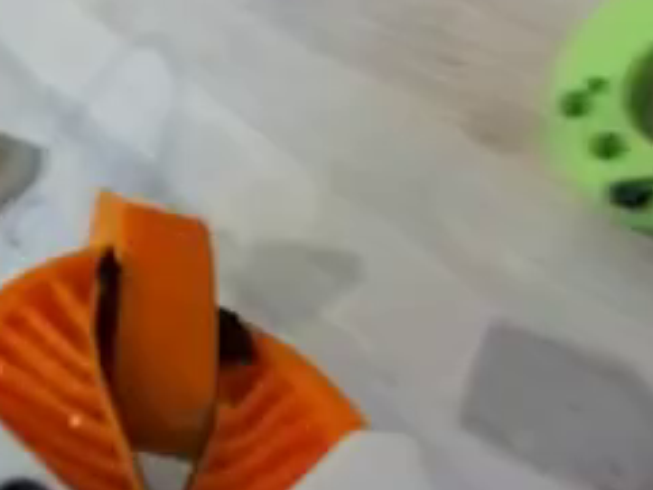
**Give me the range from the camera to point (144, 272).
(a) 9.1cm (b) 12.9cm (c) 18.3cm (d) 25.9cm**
(c) 18.3cm

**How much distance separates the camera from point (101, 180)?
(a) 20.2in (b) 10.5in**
(a) 20.2in

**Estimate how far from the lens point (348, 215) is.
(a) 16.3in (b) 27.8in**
(a) 16.3in

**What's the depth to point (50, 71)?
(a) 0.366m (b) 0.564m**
(b) 0.564m

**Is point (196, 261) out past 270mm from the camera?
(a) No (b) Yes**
(a) No

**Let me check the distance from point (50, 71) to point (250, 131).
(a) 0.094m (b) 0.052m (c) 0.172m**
(c) 0.172m

